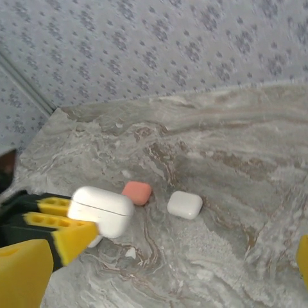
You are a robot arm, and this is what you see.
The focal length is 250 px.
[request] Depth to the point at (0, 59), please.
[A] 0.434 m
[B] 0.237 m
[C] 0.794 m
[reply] C
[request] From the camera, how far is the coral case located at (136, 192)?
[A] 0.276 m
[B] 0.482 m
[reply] B
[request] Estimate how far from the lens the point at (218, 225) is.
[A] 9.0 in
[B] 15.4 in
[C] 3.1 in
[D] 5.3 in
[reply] B
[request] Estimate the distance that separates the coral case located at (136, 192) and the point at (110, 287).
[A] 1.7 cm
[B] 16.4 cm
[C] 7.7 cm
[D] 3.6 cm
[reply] B
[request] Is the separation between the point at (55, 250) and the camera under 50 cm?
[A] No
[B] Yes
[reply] B
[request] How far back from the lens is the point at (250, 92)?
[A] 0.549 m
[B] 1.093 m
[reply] A
